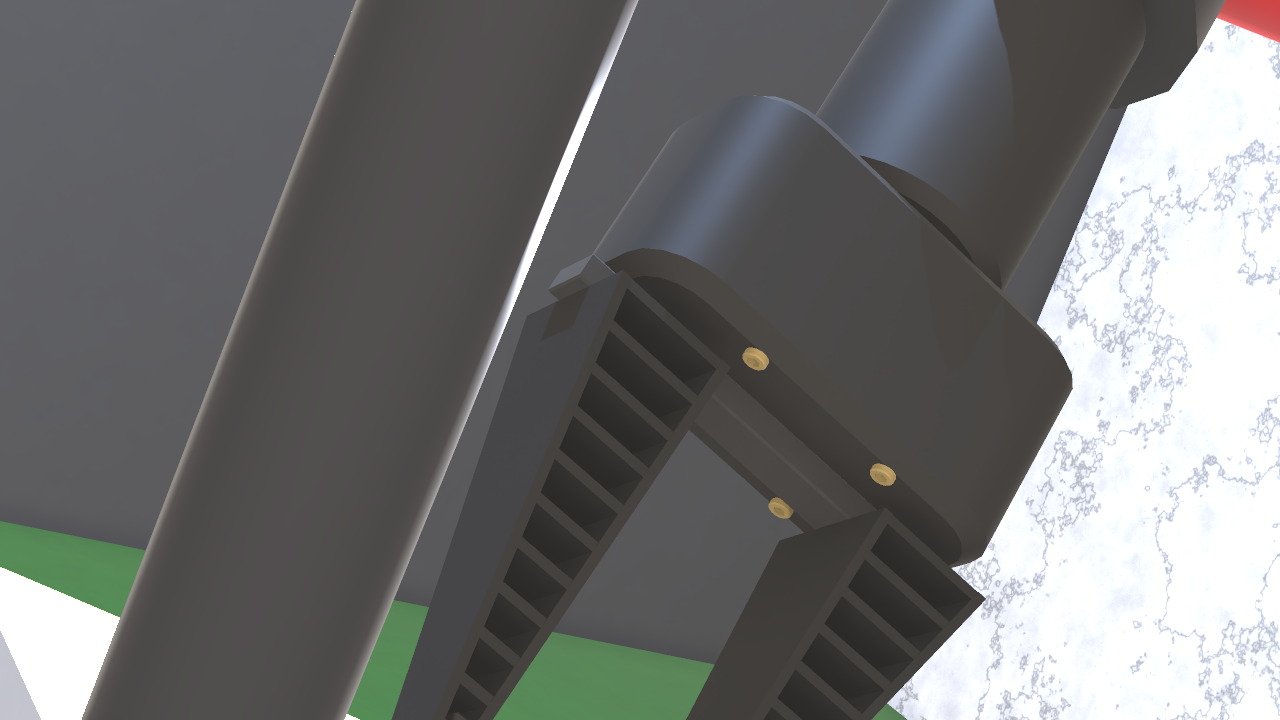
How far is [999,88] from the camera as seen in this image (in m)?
0.612

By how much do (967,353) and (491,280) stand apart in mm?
282

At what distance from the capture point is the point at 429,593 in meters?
4.248

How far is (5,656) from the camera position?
1212 mm

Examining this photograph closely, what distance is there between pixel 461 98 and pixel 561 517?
297 mm

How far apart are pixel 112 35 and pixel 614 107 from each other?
71.2cm

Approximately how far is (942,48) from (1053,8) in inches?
1.03

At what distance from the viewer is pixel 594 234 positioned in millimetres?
4176

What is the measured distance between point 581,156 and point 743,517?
64.3cm

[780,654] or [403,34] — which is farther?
[403,34]

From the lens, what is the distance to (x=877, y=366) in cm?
58.3

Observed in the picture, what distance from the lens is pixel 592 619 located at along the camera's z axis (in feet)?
14.424

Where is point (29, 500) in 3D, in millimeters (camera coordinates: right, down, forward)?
(-769, 177, 3909)

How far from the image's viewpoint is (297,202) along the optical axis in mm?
856

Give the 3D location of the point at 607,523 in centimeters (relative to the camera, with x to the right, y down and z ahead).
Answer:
(-0.6, 2.9, 55.7)

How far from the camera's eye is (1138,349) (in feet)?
14.474

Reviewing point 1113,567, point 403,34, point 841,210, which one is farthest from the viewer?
point 1113,567

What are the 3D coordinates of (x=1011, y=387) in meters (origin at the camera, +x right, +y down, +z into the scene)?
(0.072, 0.005, 0.599)

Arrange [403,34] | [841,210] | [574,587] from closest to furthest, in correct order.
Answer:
[574,587] → [841,210] → [403,34]

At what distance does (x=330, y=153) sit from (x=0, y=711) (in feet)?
1.420

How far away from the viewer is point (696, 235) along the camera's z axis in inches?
22.51

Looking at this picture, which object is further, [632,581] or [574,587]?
[632,581]
